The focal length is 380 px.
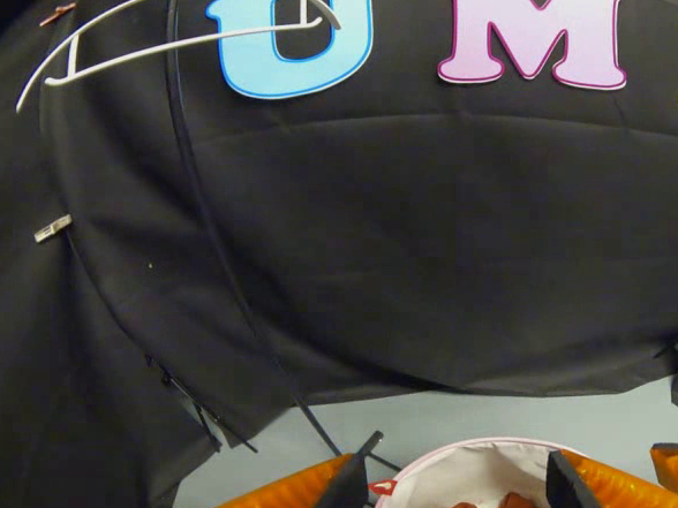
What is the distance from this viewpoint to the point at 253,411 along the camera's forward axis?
124.0 cm

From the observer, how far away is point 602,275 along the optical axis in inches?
26.74

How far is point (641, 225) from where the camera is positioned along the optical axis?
1.914 feet

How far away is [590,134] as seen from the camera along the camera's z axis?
1.687 feet

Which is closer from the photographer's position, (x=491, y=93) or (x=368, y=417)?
(x=491, y=93)

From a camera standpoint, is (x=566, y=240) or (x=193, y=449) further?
(x=193, y=449)

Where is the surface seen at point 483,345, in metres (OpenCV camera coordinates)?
(0.368, 0.269, 0.870)

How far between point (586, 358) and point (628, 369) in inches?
6.85

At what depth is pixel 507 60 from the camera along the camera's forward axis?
0.49 m

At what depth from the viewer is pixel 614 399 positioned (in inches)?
30.29

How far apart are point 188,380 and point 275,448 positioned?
18.88 inches

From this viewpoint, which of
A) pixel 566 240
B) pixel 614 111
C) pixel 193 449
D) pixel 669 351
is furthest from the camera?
pixel 193 449

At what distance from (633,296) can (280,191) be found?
877 millimetres

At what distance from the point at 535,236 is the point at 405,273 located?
287 millimetres

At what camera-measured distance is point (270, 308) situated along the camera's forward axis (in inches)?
36.31

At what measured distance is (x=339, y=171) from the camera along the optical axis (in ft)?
2.17

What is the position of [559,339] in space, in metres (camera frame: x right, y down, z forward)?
(0.576, 0.256, 0.820)
